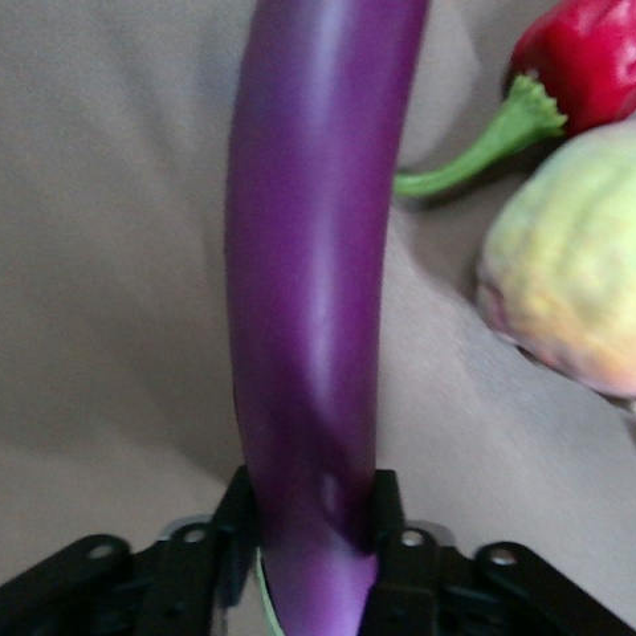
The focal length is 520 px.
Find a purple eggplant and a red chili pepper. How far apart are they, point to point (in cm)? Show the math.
Purple eggplant: at (327, 66), depth ~ 9.3 cm
Red chili pepper: at (592, 58), depth ~ 11.1 cm
Difference in the image plane ~ 5.8 cm
Depth difference = 11.1 - 9.3 = 1.8 cm
Straight-line distance = sqrt(difference in the image plane**2 + depth difference**2) = sqrt(5.8**2 + 1.8**2) = 6.1 cm
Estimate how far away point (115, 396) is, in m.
0.153
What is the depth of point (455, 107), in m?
0.140
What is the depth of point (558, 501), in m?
0.178
